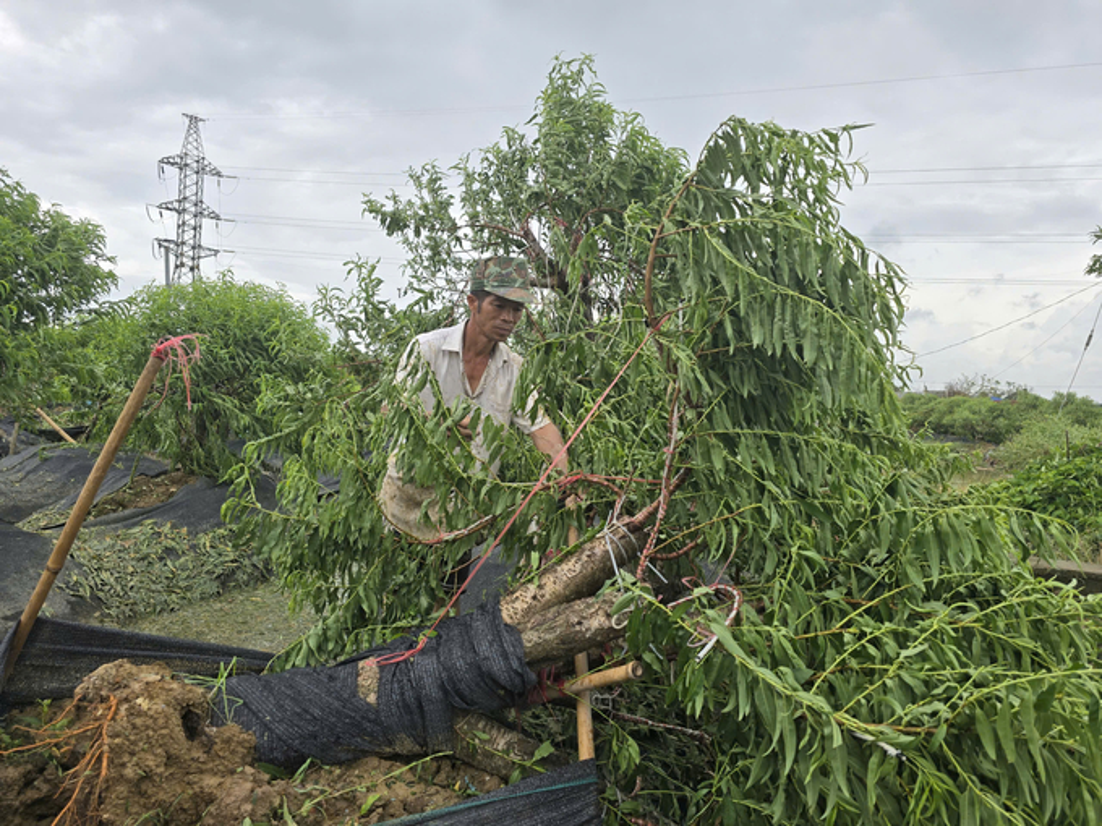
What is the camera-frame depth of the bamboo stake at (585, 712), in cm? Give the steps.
Edge pixels: (581, 652), (586, 760)
Physical span parallel to the image plane ≈ 31.7 cm
Span in pixels = √((586 - 581)² + (760 - 652)²) = 108 px
Focal length ≈ 730 px
Distance from the camera = focal length × physical span / span in pixels = 730 × 31.7 / 108 = 214.3 cm
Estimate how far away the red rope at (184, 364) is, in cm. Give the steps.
Edge pixels: (202, 333), (187, 410)
Physical span parallel to the image plane ≈ 21.5 cm
Span in pixels = √((202 - 187)² + (410 - 333)²) = 78 px
Distance from the camera = focal length × physical span / span in pixels = 730 × 21.5 / 78 = 201.2 cm
